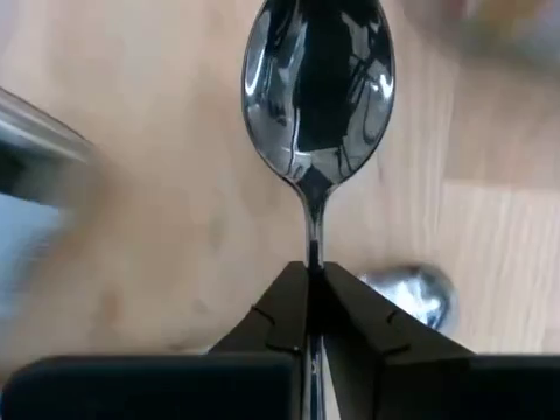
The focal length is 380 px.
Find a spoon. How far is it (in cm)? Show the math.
Pixel: (317, 76)
Opposite edges: (252, 140), (379, 140)
Apparent span = 379 - 252 = 127 px
Actual span: about 3.4 cm
Depth = focal length * actual span / apparent span = 380 * 3.4 / 127 = 10.2 cm
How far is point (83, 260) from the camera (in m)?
0.133
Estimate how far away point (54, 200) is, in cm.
9.4
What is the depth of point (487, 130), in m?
0.141
